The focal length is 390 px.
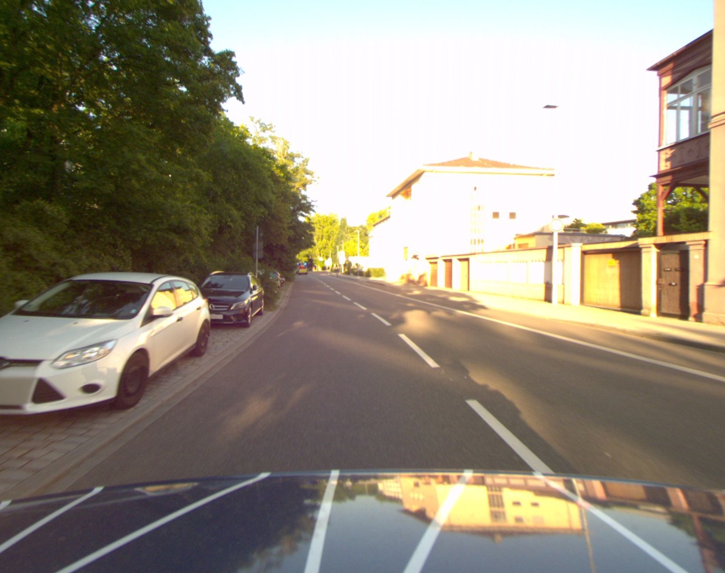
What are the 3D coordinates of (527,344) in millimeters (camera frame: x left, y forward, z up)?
(-3528, 8844, -1239)

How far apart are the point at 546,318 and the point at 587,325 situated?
6.41ft

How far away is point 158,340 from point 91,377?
1277mm

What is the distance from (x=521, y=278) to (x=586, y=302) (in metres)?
4.28

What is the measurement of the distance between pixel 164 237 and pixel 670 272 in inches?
581

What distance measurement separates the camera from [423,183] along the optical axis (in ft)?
118

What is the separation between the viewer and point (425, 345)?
331 inches

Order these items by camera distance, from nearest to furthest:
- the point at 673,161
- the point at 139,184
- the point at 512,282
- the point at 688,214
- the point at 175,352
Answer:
the point at 175,352 → the point at 139,184 → the point at 673,161 → the point at 512,282 → the point at 688,214

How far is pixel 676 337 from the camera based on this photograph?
9.88m

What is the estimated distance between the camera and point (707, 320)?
11516 mm

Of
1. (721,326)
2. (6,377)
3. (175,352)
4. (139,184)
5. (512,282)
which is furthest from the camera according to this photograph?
(512,282)

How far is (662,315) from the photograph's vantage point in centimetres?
1319

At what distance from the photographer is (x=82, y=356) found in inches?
151

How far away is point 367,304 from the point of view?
58.3ft

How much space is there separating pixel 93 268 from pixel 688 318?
630 inches

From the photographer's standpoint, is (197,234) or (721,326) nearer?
(197,234)

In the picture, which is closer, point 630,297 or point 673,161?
point 673,161

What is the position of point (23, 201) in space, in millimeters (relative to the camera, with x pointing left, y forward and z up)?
(7910, 8546, 1979)

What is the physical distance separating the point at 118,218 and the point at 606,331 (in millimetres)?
13274

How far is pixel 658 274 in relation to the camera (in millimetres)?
13335

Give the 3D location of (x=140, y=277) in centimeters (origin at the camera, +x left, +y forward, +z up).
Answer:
(625, 1060, 26)

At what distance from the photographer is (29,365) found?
139 inches

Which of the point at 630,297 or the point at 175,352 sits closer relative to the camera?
the point at 175,352
